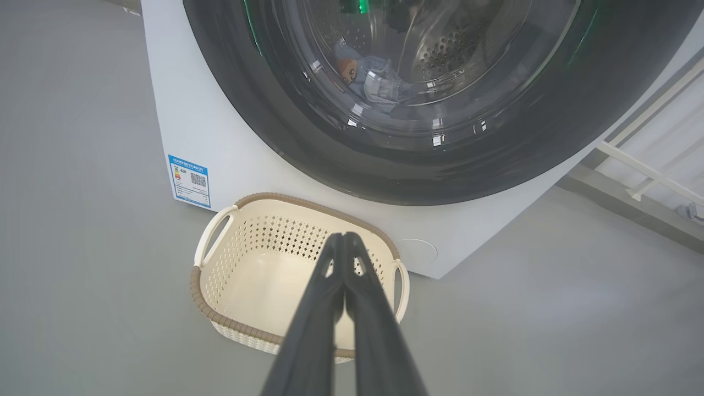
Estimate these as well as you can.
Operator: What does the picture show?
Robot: A gripper points down at an empty cream basket on a grey floor, in front of a white front-loading washing machine with something inside its drum.
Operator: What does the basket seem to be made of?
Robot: Cream-coloured plastic
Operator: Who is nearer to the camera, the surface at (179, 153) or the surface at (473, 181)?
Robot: Should be the surface at (473, 181).
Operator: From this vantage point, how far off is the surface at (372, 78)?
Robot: The surface at (372, 78) sits about 37.7 centimetres away.
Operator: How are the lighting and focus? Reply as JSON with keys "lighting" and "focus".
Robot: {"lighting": "bright and even, with some reflections on the glass door", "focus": "slightly soft, with the gripper blurred"}
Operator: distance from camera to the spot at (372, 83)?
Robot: That's 37.5 centimetres.
